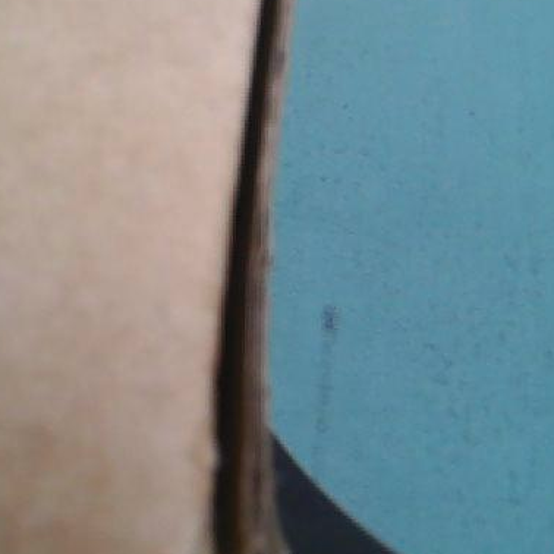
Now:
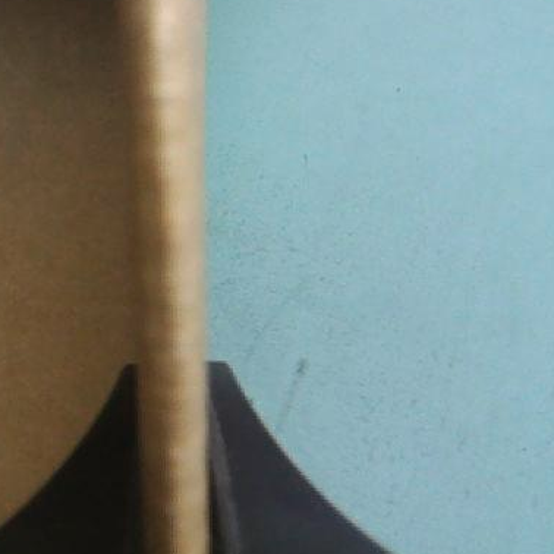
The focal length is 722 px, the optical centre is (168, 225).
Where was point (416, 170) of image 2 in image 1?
[410, 5]
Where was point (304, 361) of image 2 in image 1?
[330, 309]
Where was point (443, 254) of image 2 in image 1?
[477, 115]
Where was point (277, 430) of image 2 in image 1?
[319, 429]
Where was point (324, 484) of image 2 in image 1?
[413, 500]
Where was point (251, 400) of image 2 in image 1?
[266, 391]
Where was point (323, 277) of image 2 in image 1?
[324, 176]
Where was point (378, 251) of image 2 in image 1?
[391, 124]
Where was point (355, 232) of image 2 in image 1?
[352, 102]
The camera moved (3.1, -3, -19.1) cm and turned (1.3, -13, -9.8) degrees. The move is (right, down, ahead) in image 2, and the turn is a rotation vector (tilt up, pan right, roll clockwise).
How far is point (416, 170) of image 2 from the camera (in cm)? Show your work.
Same point in image 1: (410, 5)
Lens distortion: small
Without the rotation = (410, 5) rotated by (-1.3, 13, 9.8) degrees = (646, 62)
Shift in x = 646 - 416 = 230 px
Pixels from centre = 646 - 168 = 478 px
Depth = (focal length * move right - pixels from centre * move ahead) / shift = (722 * 3.1 - 478 * (-19.1)) / 230 = (2238.2 - (-9129.8)) / 230 = 11368 / 230 = 49.4 cm
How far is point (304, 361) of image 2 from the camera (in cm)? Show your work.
Same point in image 1: (330, 309)
Lens distortion: small
Without the rotation = (330, 309) rotated by (-1.3, 13, 9.8) degrees = (494, 376)
Shift in x = 494 - 304 = 190 px
Pixels from centre = 494 - 168 = 326 px
Depth = (focal length * move right - pixels from centre * move ahead) / shift = (722 * 3.1 - 326 * (-19.1)) / 190 = (2238.2 - (-6226.6)) / 190 = 8464.8 / 190 = 44.6 cm
